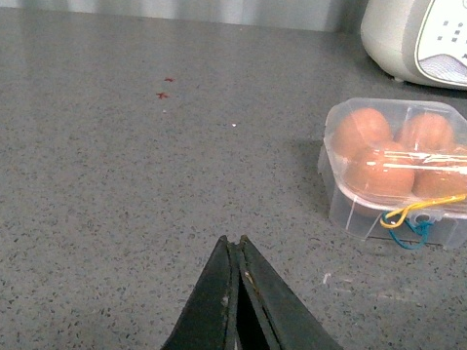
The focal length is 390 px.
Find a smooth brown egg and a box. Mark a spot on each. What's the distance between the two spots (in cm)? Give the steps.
Smooth brown egg: at (380, 173), depth ~ 24.3 cm
Box: at (393, 153), depth ~ 24.3 cm
Difference in the image plane ~ 1.5 cm
Depth difference = 24.3 - 24.3 = 0.0 cm
Total distance = sqrt(difference in the image plane**2 + depth difference**2) = sqrt(1.5**2 + 0.0**2) = 1.5 cm
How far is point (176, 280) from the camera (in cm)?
23.1
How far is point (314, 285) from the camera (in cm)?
23.4
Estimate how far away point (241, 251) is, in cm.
9.2
